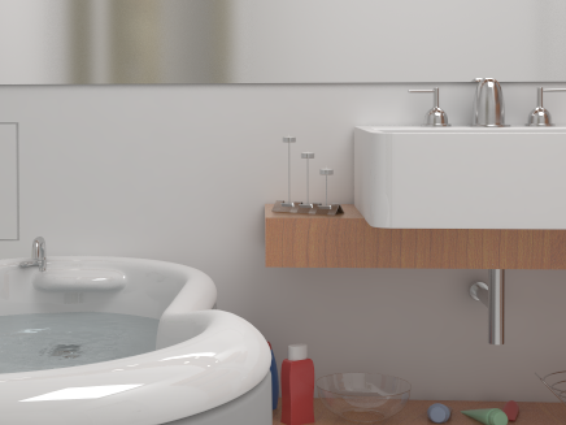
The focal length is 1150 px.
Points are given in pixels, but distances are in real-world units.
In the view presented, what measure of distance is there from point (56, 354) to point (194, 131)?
2.80ft

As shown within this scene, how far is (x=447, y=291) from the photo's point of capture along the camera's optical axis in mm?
3250

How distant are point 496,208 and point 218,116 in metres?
0.87

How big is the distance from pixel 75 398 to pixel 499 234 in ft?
5.32

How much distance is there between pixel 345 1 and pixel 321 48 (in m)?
0.14

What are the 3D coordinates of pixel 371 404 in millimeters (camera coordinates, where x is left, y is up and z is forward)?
(-218, -477, 2958)

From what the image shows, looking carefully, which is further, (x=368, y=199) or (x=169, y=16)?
(x=169, y=16)

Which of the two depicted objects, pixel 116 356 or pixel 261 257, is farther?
pixel 261 257

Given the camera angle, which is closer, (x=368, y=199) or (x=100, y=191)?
(x=368, y=199)

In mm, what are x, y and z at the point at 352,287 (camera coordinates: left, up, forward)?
(-188, -206, 3244)

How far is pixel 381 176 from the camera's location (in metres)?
2.67

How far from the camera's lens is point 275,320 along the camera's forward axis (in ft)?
10.7

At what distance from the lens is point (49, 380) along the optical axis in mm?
1478

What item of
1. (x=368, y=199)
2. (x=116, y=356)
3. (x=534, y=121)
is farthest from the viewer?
(x=534, y=121)

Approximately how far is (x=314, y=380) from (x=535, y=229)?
2.56 ft

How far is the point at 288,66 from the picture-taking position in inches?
125

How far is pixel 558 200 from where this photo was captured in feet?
8.79

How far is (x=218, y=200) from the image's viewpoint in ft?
10.5

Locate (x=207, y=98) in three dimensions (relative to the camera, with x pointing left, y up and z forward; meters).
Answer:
(0.21, 0.32, 3.18)

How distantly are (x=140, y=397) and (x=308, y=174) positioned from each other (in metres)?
1.75

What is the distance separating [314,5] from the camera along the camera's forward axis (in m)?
3.15

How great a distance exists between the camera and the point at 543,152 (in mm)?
2666

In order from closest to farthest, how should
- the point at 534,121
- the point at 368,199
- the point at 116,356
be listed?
the point at 116,356 < the point at 368,199 < the point at 534,121
